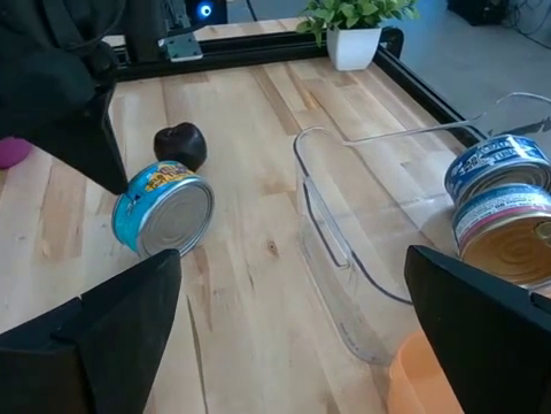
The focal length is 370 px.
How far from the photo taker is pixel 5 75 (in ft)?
0.483

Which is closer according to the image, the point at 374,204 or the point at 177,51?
the point at 374,204

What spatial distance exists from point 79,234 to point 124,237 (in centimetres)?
9.6

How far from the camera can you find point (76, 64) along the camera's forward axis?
17.0 centimetres

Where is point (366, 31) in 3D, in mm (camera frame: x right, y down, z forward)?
(133, -256, 544)

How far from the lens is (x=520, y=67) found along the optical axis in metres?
2.560

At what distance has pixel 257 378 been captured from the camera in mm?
267

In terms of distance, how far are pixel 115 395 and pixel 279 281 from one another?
0.850ft

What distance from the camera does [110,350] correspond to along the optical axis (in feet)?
0.218

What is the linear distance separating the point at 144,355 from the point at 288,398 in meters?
0.207

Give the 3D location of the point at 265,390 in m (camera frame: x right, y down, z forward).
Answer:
(-0.007, 0.128, 0.262)

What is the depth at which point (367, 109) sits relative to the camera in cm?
52.4

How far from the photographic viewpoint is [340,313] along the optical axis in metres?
0.304

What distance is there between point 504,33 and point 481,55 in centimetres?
53.1

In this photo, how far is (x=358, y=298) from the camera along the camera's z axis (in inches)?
12.41

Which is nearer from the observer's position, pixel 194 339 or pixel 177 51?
pixel 194 339

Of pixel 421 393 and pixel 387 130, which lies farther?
pixel 387 130

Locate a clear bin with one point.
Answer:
[383,265]
